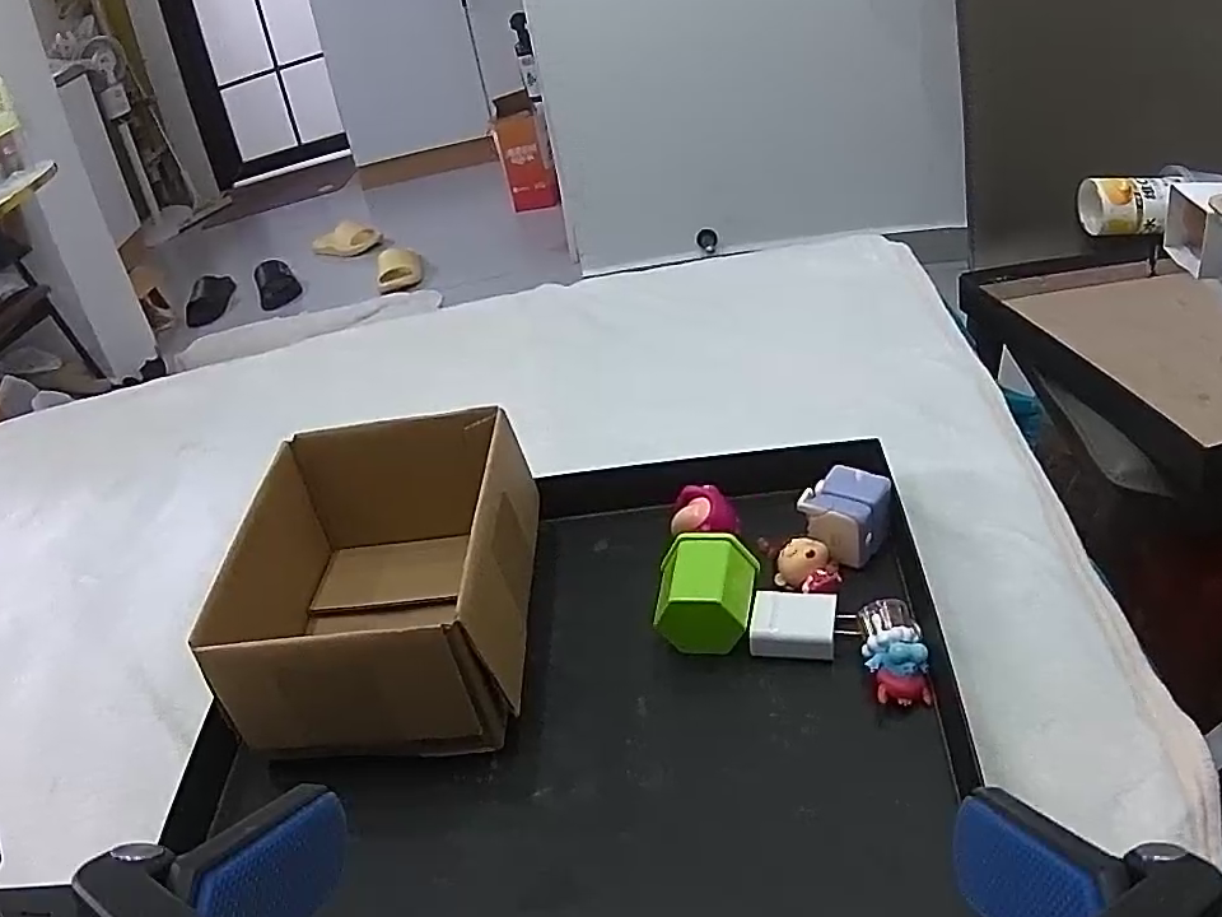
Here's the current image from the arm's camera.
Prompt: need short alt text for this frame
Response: An open cardboard box and a cluster of small toys and objects sit on a black tray over a white cloth, with two blue gripper pads in front.

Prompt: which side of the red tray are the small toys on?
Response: Right side, but the tray is black.

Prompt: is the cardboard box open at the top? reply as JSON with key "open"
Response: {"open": true}

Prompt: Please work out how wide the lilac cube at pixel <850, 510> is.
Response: Approximately 2.0 inches.

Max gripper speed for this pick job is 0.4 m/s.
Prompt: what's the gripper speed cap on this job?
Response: The gripper speed is capped at 0.4 m/s.

